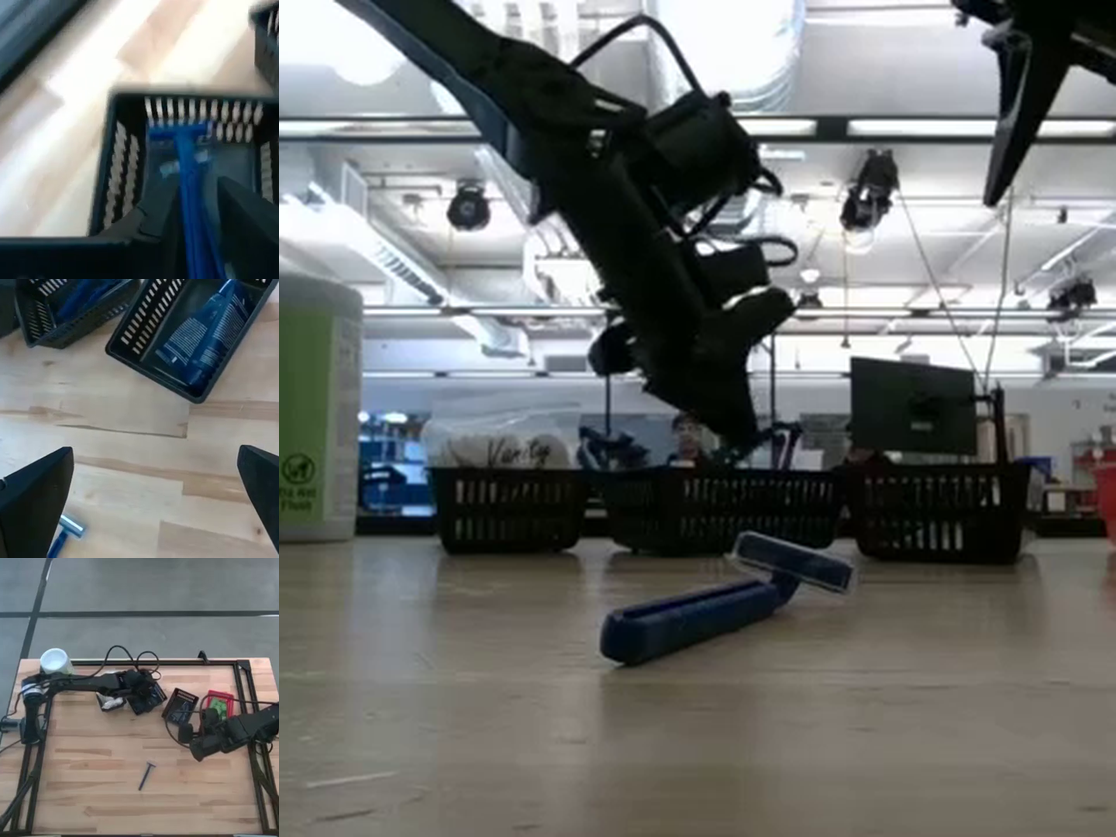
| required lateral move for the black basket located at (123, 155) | left |
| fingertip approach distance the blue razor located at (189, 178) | 4.7 cm |
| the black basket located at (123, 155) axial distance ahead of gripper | 5.0 cm |
